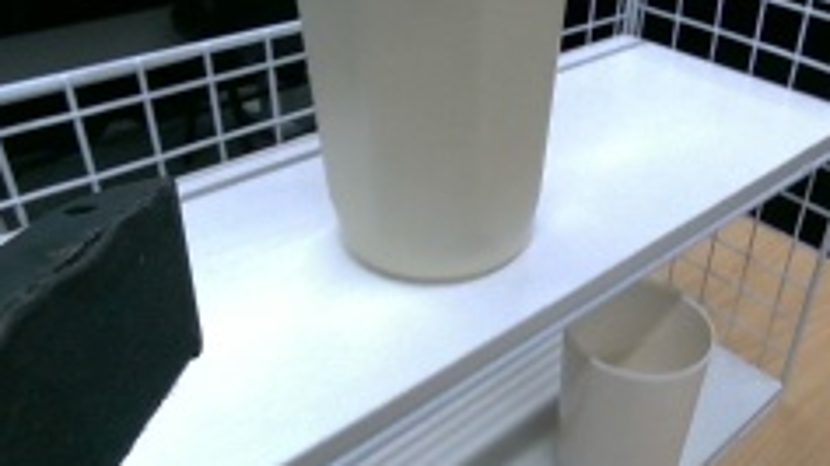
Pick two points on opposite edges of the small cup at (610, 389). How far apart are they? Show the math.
Real span ≈ 6.5 cm
Edge pixels: (563, 377), (695, 413)
Span in the image = √((695 − 563)² + (413 − 377)²) = 137 px
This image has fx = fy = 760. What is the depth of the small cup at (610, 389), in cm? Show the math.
Depth = focal length × real span ÷ span in the image = 760 × 6.5 ÷ 137 = 36.1 cm
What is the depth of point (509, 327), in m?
0.230
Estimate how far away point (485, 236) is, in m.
0.241
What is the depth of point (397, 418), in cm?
20.8
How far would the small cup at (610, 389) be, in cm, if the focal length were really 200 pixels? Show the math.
Depth = focal length × real span ÷ span in the image = 200 × 6.5 ÷ 137 = 9.5 cm
